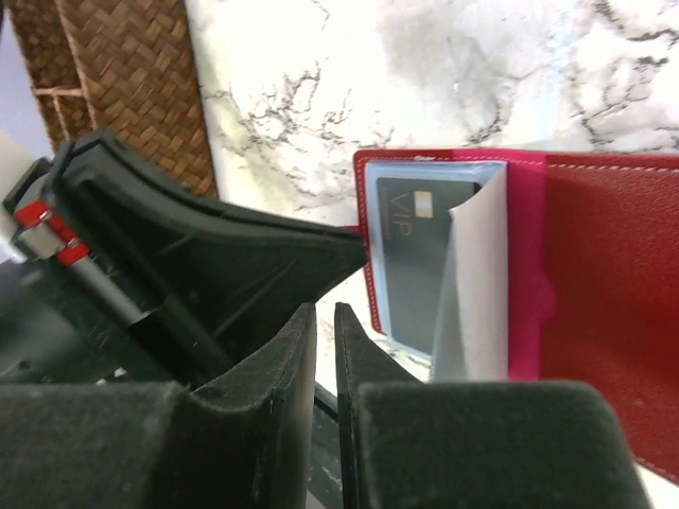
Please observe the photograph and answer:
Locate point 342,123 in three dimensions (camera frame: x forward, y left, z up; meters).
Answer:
(0.215, 0.000, 0.069)

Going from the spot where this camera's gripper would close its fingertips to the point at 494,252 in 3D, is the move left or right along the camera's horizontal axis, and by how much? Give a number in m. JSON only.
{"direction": "right", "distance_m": 0.062}

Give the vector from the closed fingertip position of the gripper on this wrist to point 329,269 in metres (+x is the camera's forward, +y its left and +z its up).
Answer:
(0.043, 0.000, 0.014)

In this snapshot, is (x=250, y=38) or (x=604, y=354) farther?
(x=250, y=38)

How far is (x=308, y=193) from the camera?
0.839 ft

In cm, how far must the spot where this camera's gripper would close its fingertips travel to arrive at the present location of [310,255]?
4.1

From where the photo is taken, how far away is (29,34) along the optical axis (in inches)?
14.92

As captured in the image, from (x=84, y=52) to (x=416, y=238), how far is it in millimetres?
238

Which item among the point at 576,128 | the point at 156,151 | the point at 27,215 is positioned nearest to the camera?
the point at 27,215

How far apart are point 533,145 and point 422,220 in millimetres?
51

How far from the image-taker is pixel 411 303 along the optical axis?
0.200m

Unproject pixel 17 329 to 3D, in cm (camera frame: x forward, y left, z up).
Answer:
(13.2, 10.4, -2.3)

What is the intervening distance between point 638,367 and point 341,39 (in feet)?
0.596

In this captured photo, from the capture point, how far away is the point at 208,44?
284mm

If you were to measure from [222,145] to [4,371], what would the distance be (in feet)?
0.721

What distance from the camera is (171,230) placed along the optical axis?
141mm

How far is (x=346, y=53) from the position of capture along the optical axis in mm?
197

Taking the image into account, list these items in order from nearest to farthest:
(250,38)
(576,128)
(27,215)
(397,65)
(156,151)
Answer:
1. (27,215)
2. (576,128)
3. (397,65)
4. (250,38)
5. (156,151)

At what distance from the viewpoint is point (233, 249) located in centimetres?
16.3

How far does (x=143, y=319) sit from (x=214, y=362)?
0.034 meters

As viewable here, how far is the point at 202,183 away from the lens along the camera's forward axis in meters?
0.334

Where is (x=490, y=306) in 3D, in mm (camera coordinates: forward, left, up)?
(156, -56, -19)

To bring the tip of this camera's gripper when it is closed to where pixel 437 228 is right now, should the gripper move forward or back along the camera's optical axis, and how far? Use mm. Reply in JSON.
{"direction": "forward", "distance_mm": 24}

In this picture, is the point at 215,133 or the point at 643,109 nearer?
the point at 643,109

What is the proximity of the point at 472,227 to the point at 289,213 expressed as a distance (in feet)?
0.537

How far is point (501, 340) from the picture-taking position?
16.9 centimetres

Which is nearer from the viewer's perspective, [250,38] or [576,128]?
[576,128]
